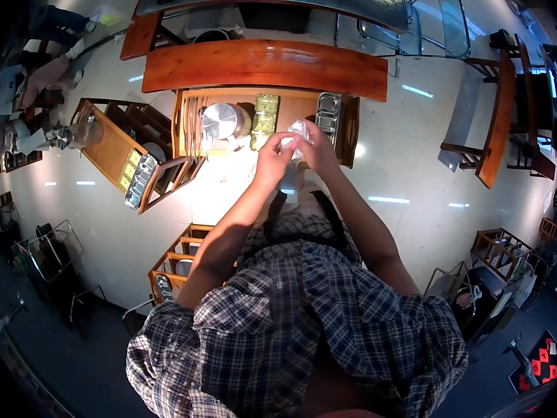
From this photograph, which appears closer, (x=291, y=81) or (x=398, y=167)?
(x=291, y=81)

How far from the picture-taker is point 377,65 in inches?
29.67

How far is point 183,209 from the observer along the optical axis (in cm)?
149.4

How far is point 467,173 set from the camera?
1.49 metres

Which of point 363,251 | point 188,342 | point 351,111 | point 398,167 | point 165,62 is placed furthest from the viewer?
point 398,167

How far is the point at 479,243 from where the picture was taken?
5.666 ft

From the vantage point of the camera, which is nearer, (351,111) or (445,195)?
(351,111)

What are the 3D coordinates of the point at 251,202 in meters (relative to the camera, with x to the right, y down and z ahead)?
(-0.053, -0.013, 0.416)

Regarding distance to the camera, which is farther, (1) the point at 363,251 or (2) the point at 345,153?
(2) the point at 345,153

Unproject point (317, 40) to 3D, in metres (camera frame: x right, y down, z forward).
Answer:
(0.252, -1.123, 1.083)

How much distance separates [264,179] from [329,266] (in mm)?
218

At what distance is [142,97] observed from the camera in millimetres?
1194

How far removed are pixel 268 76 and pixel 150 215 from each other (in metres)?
1.36

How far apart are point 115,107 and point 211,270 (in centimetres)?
121.8

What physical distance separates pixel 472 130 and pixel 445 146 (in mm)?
376

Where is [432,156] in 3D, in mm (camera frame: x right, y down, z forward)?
(1261, -418, 1380)

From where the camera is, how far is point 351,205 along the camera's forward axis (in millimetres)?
397

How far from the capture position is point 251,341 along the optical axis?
179 mm

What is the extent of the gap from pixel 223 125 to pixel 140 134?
78.1 centimetres

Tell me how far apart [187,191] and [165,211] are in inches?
10.02

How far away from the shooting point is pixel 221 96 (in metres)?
0.66

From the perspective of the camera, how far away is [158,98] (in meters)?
1.22

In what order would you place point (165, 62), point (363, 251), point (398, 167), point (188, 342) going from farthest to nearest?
1. point (398, 167)
2. point (165, 62)
3. point (363, 251)
4. point (188, 342)
